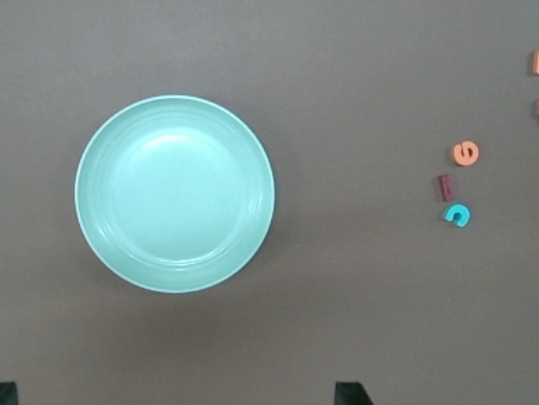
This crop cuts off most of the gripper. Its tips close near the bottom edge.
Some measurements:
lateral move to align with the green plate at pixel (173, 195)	1.2 inches left
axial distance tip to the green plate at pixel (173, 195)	15.5 inches
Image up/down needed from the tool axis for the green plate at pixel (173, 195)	up
